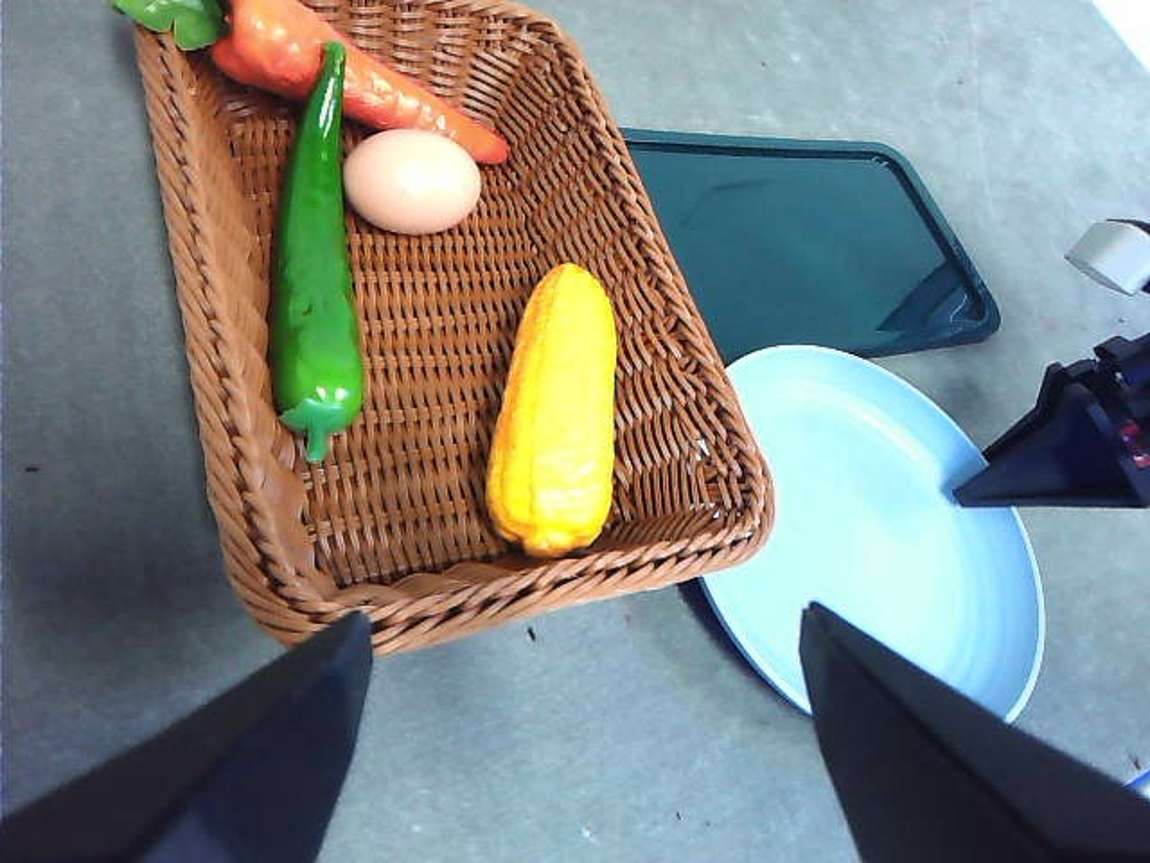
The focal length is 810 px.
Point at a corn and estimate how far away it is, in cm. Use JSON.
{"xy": [554, 410], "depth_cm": 31.0}
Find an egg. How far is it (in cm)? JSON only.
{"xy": [414, 178], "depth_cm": 35.0}
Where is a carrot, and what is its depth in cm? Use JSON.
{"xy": [392, 97], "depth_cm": 37.0}
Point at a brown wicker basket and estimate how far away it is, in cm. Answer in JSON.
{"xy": [433, 610], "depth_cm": 24.4}
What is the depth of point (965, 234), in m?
0.59
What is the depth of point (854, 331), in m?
0.49
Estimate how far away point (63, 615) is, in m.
0.27
